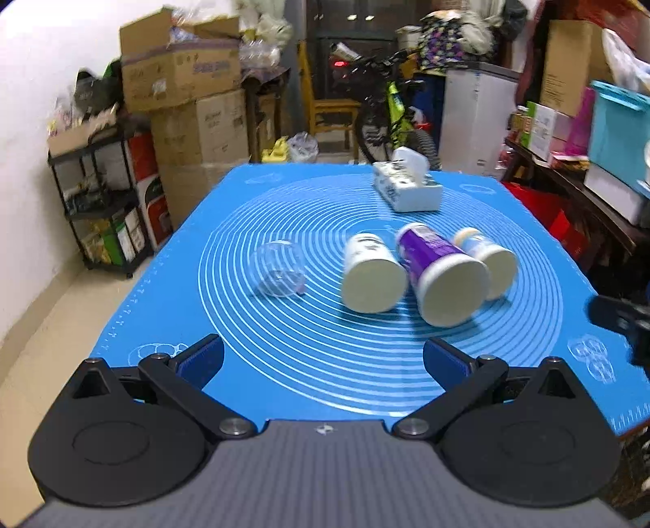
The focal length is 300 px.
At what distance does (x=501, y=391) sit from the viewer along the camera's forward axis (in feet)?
0.271

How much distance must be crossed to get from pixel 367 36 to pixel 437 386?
3255mm

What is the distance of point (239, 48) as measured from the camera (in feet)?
3.402

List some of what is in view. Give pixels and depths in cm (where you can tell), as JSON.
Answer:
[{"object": "white paper cup", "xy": [372, 274], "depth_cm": 29.3}, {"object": "blue mat", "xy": [284, 366], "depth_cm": 26.5}, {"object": "clear plastic cup", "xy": [280, 270]}, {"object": "white tissue box", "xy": [408, 189], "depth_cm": 48.3}, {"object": "purple paper cup", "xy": [443, 280], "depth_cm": 26.7}]

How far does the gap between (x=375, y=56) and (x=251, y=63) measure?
2.035 feet

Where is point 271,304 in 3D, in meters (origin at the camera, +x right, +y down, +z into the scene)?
(-0.061, 0.043, 0.330)

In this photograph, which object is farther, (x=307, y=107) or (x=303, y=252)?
(x=307, y=107)

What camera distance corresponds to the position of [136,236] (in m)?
1.072

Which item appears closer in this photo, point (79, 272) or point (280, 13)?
point (79, 272)

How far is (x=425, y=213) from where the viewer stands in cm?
51.0

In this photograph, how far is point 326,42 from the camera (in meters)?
2.439

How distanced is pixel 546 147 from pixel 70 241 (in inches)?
79.18

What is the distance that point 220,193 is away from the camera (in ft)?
1.907

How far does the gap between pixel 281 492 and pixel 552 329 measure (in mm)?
373

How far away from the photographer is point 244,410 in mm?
227

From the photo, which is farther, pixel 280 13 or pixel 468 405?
pixel 280 13

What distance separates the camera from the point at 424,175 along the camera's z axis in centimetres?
48.2

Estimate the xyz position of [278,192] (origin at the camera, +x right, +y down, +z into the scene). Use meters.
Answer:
(-0.095, -0.144, 0.578)
